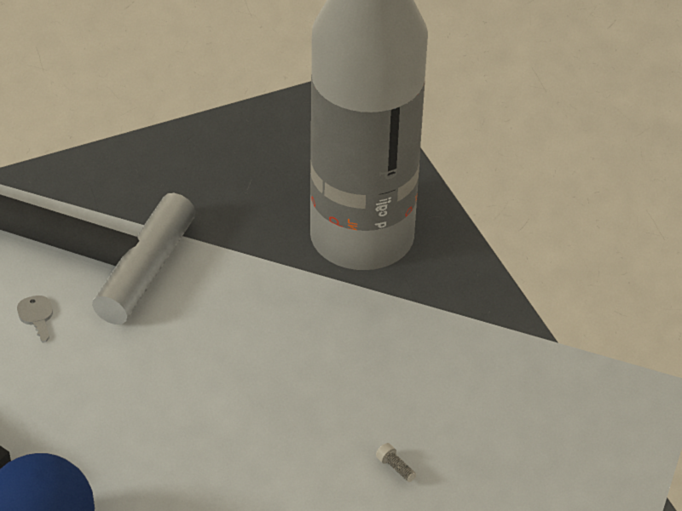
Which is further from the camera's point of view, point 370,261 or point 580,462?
point 370,261

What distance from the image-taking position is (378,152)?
3.929 feet

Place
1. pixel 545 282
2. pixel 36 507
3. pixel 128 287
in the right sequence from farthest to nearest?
pixel 545 282
pixel 128 287
pixel 36 507

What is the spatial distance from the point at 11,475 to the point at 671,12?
2093 millimetres

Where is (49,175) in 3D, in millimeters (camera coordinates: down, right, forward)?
(-60, -218, 1341)

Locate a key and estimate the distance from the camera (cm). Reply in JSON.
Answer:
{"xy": [36, 314], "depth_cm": 123.8}

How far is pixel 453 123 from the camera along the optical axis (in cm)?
275.2

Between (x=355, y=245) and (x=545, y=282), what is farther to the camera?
(x=545, y=282)

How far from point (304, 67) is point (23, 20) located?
1.545ft

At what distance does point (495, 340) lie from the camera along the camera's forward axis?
1234 millimetres

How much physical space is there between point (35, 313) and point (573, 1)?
6.187ft

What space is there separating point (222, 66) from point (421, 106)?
166.2cm

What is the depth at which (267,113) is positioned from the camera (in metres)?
1.393

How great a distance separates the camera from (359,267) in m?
1.277

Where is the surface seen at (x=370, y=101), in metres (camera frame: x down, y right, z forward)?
(-0.100, 0.019, 1.164)

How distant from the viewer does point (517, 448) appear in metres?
1.169

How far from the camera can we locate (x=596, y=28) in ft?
9.575

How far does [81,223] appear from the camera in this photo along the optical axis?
126.9 cm
